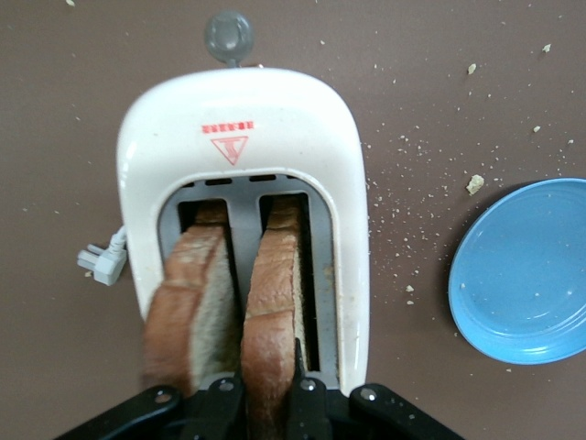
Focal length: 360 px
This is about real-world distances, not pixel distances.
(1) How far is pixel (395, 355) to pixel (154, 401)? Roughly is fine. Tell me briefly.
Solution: About 0.33 metres.
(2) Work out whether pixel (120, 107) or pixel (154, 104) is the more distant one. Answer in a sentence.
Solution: Pixel (120, 107) is further away.
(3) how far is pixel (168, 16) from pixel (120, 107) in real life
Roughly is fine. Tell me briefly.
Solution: Close to 0.09 metres.
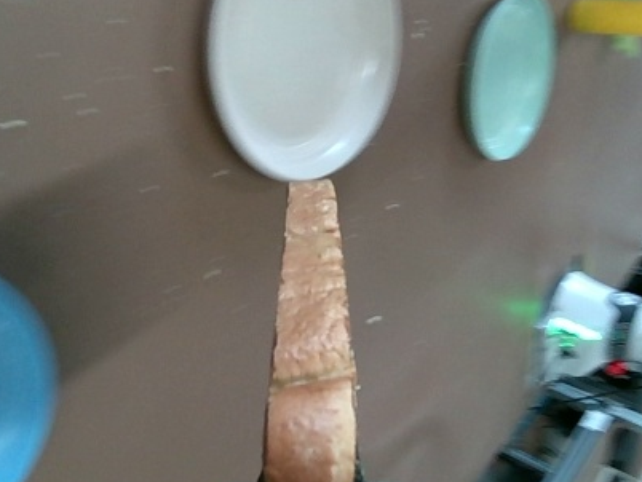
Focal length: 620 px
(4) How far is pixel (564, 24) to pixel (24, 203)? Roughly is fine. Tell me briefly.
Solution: About 0.78 metres.
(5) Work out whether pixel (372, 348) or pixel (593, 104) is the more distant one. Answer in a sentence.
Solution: Pixel (593, 104) is further away.
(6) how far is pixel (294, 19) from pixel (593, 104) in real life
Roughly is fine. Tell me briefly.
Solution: Close to 0.76 metres.
